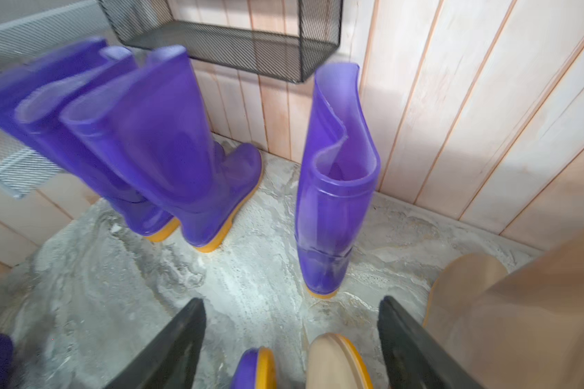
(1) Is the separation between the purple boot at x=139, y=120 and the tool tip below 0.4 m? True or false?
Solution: True.
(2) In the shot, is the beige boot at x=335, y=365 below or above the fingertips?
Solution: In the shot, the beige boot at x=335, y=365 is below the fingertips.
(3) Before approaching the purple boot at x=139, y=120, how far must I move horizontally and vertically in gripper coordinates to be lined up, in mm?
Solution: It's 162 mm left and 31 mm up.
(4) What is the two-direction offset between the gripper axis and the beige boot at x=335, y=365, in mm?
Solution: Shift 42 mm right and 175 mm down.
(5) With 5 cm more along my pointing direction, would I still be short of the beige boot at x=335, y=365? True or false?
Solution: True.
